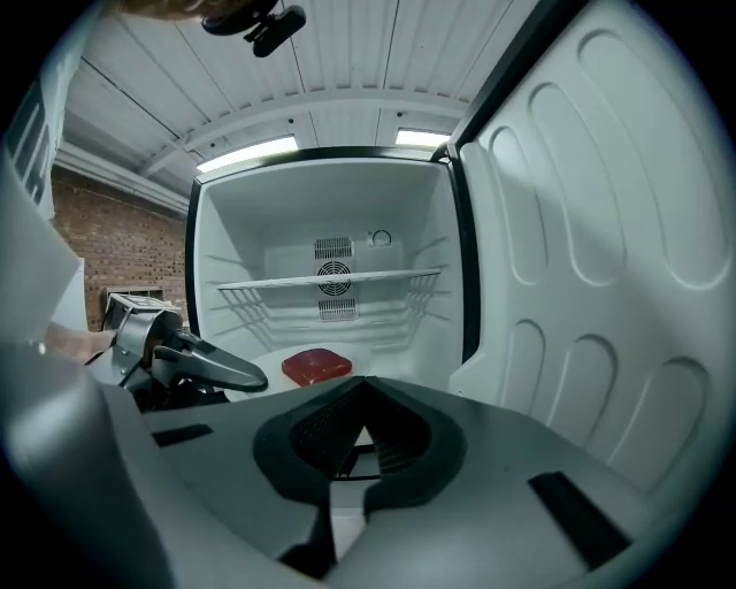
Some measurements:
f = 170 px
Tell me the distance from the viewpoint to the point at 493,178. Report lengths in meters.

0.130 meters

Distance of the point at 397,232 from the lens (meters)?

0.417 meters

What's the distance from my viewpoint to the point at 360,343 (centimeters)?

43.2 centimeters

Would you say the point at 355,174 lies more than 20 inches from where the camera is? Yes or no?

No

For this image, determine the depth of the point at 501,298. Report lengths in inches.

5.6 inches

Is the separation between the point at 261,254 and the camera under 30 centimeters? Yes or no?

No

